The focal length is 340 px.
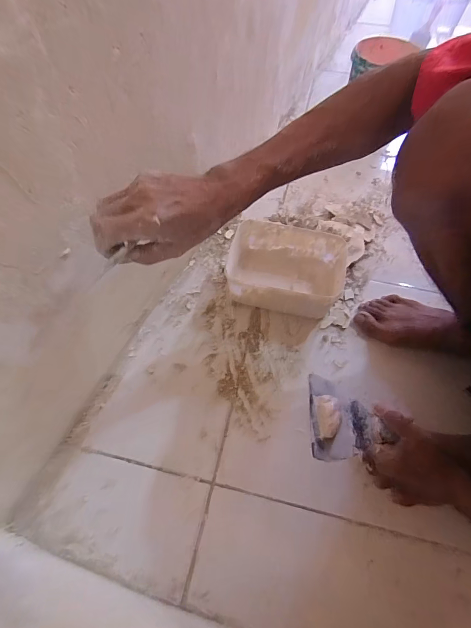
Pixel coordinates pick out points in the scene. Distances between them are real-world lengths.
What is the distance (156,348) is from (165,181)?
1.084 ft

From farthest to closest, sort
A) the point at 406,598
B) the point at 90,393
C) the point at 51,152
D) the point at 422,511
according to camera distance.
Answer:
the point at 90,393 > the point at 422,511 > the point at 406,598 > the point at 51,152

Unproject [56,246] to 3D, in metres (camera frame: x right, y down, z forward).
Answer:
(-0.181, -0.070, 0.348)

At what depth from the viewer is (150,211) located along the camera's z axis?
284 millimetres

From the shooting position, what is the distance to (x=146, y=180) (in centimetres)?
30.1

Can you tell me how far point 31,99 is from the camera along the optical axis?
262 mm

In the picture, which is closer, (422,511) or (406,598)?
(406,598)

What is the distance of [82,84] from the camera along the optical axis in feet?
0.978

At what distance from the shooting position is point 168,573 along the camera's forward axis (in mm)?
431

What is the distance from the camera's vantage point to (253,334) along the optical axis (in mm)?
584

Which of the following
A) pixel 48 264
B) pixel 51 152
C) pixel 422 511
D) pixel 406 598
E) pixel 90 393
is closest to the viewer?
pixel 51 152

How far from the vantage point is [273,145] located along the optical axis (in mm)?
326

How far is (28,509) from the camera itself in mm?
466

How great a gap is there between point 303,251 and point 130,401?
398 millimetres

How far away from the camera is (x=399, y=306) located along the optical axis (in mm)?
576

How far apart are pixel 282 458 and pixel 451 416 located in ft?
0.846

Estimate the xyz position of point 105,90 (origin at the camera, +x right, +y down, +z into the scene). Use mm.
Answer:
(-125, -217, 322)

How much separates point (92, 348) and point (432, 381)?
1.800ft

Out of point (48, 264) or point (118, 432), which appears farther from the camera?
point (118, 432)

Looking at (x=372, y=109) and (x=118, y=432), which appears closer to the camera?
(x=372, y=109)

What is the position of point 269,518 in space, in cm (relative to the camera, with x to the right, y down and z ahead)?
(4.7, 27.0, 45.8)

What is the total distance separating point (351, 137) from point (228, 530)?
492 mm

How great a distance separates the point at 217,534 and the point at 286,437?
0.499 ft
